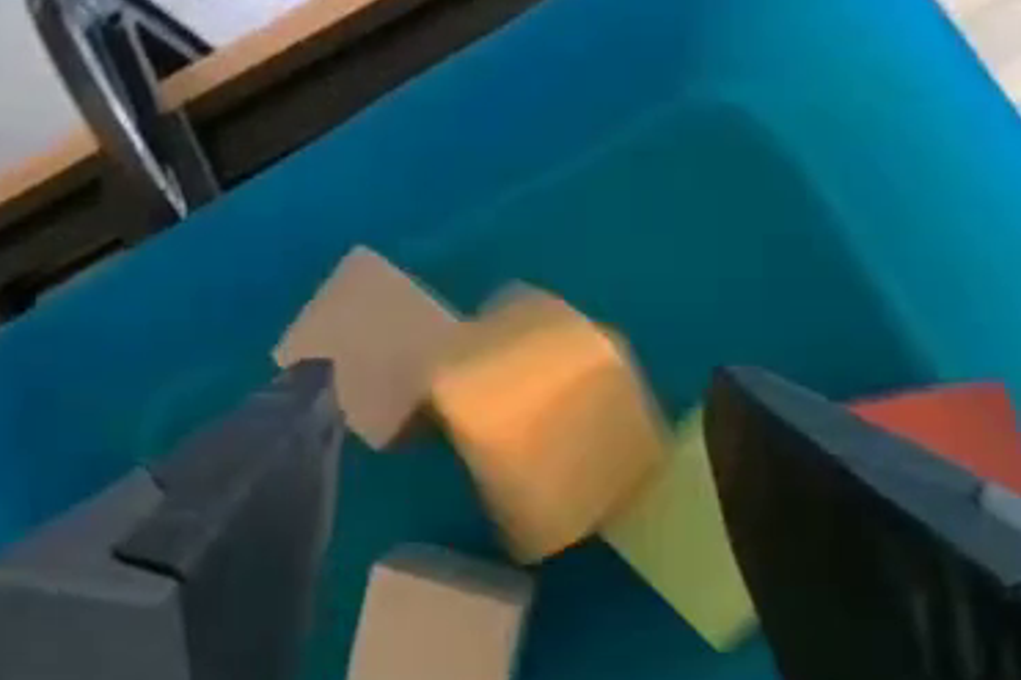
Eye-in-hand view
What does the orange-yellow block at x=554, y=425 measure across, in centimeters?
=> 3.5 centimeters
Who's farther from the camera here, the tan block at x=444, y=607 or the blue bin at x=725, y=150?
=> The blue bin
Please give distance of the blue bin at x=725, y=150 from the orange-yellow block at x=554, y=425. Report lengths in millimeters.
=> 76 millimeters
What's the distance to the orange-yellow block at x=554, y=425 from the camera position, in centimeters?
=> 15.6 centimeters
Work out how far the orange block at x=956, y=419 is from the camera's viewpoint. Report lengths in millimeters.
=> 145 millimeters
